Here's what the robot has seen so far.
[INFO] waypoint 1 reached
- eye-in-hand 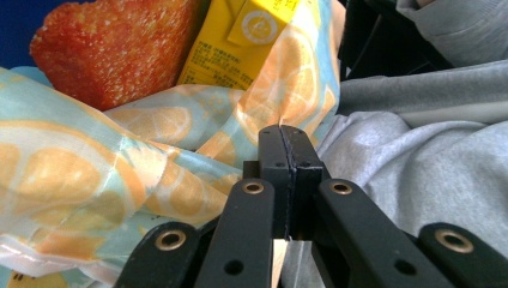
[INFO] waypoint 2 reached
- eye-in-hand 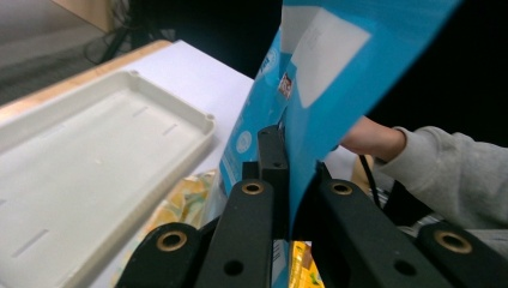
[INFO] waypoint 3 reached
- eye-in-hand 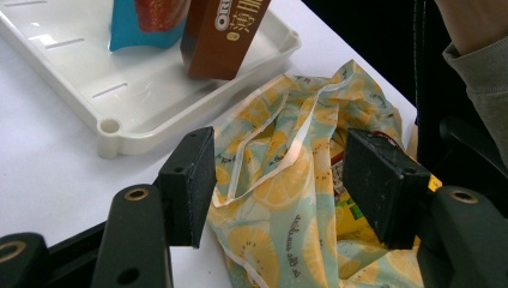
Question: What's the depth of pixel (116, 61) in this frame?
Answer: about 26.3 cm

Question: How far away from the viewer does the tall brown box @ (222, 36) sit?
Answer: about 24.1 cm

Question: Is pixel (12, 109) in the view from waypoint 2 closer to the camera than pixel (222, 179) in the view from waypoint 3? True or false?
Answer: false

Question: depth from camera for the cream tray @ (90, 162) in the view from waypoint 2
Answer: about 36.1 cm

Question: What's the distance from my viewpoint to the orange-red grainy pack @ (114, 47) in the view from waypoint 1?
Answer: about 8.4 cm

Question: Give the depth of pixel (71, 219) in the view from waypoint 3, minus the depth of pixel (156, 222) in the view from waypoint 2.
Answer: -13.1 cm

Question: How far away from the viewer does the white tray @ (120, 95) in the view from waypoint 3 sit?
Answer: about 24.6 cm

